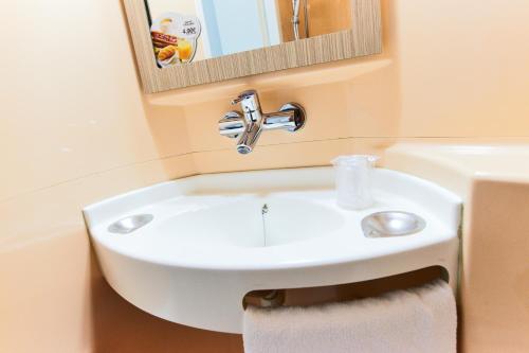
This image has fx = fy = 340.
In this image, the depth of the chrome faucet at (258, 121) is roughly 30.9 inches.
The straight-line distance between the white towel at (360, 324) and the glass tumbler at (354, 180) is 11.1 inches.
Between the glass tumbler at (354, 180) and the white towel at (360, 324), the one that comes first in depth is the white towel.
